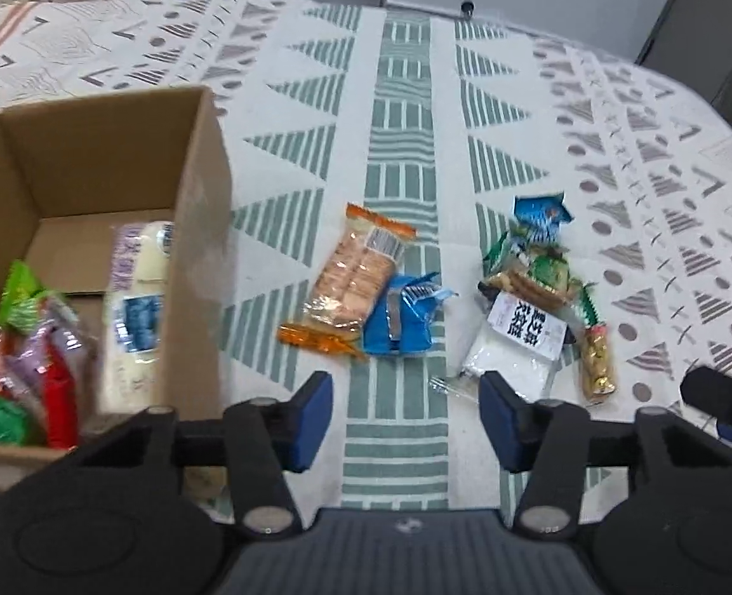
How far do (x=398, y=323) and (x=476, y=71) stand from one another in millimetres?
329

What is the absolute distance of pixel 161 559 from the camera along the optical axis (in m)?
0.051

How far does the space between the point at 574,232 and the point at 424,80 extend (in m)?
0.215

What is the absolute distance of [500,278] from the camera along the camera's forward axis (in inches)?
11.00

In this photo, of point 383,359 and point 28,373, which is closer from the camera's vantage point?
point 28,373

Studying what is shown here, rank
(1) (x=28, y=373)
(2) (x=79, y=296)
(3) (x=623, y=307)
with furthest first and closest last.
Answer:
(3) (x=623, y=307) > (2) (x=79, y=296) > (1) (x=28, y=373)

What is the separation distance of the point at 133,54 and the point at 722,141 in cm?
68.8

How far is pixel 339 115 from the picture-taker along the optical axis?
388 mm

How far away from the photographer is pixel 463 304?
29.3 cm

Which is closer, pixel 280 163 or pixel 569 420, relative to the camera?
pixel 569 420

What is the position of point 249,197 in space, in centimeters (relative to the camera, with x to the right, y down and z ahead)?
(-8.4, -6.9, 32.2)

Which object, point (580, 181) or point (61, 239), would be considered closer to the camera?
point (61, 239)

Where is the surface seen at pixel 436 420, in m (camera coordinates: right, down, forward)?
(0.037, 0.067, 0.248)

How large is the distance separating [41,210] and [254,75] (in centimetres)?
23.8

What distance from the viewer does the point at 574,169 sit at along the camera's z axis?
0.376 metres

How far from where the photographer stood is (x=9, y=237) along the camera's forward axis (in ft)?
0.771

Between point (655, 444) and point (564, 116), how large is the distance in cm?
42.9

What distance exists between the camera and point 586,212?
349mm

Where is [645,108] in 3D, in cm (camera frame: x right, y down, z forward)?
(31.9, -21.4, 44.1)

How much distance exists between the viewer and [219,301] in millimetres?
234

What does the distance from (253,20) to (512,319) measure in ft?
1.457

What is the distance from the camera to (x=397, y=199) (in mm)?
341

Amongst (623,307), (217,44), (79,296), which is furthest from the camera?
(217,44)
